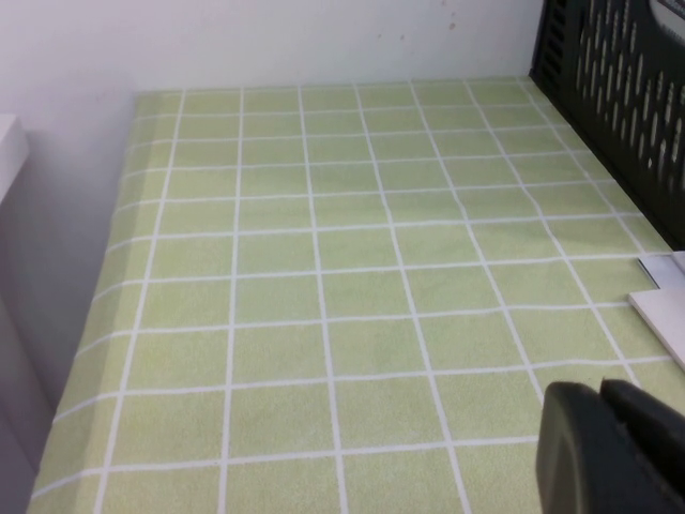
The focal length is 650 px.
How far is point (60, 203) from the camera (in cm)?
59.3
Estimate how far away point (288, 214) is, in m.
0.406
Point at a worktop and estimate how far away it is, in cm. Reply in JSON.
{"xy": [321, 268], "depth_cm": 36.4}
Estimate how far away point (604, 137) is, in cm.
46.2
